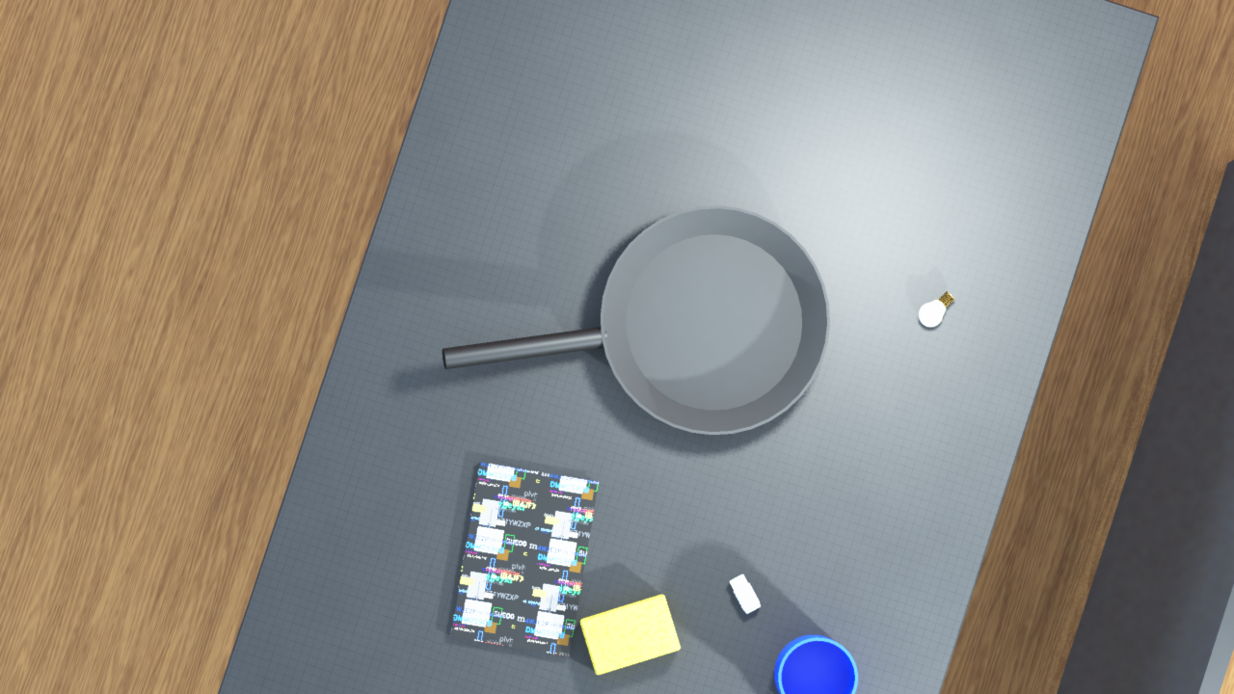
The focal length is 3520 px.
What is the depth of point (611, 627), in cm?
367.3
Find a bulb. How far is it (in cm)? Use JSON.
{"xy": [934, 310], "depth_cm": 370.1}
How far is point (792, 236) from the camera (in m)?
3.684
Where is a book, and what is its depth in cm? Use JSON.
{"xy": [523, 559], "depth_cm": 370.2}
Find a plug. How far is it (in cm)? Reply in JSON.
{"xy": [744, 594], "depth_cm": 369.5}
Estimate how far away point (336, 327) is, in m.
4.620
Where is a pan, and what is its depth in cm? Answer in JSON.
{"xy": [700, 322], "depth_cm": 372.0}
